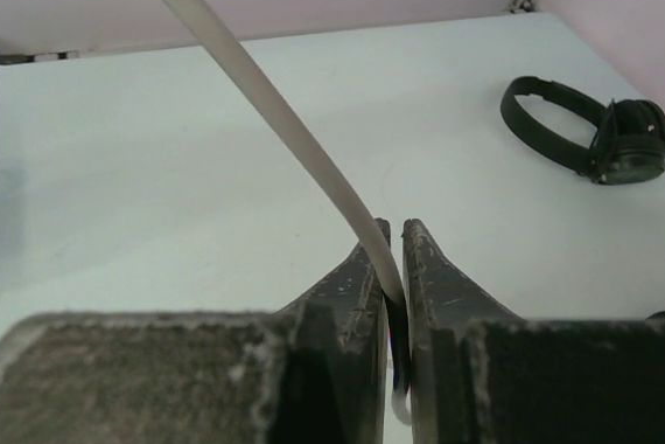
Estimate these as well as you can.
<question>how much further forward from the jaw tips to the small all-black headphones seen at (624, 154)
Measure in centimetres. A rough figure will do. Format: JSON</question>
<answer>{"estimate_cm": 23}</answer>
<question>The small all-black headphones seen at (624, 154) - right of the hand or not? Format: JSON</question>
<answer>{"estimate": true}</answer>
